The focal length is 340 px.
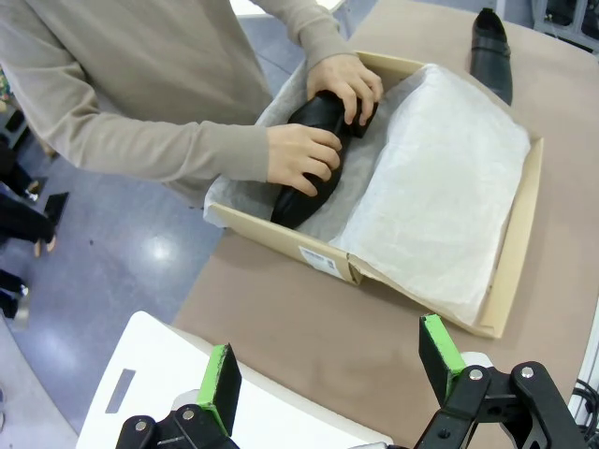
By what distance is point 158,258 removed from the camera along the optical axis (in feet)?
5.743

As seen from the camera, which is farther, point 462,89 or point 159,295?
point 159,295

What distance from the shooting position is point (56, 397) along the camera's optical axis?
1.585m

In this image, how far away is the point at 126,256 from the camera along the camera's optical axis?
1824 mm

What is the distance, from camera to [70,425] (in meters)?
1.490

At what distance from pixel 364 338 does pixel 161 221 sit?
1.675 metres

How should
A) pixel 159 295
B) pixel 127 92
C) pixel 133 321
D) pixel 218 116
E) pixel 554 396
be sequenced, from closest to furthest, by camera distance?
1. pixel 554 396
2. pixel 133 321
3. pixel 127 92
4. pixel 218 116
5. pixel 159 295

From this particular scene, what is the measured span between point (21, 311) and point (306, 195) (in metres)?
2.703

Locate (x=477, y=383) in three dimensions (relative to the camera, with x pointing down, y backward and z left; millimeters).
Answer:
(41, -75, -48)

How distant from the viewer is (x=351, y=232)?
1.230 feet

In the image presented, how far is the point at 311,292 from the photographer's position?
0.486m

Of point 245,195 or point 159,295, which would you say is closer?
point 245,195

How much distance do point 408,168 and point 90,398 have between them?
80.57 inches

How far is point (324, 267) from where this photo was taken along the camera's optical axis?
453mm

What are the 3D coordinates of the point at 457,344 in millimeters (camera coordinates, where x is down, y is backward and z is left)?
(154, -404, -211)

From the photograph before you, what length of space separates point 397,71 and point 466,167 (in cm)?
19.9

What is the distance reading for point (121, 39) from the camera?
395 millimetres

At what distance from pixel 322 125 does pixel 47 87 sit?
0.401 metres

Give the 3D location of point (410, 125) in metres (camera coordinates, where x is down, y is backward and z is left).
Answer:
(-0.136, -0.414, -0.145)

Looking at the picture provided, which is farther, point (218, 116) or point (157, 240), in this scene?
point (157, 240)

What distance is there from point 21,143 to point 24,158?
36.2 centimetres

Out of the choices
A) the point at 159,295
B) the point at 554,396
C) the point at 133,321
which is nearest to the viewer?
the point at 554,396

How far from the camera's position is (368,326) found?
0.445 metres
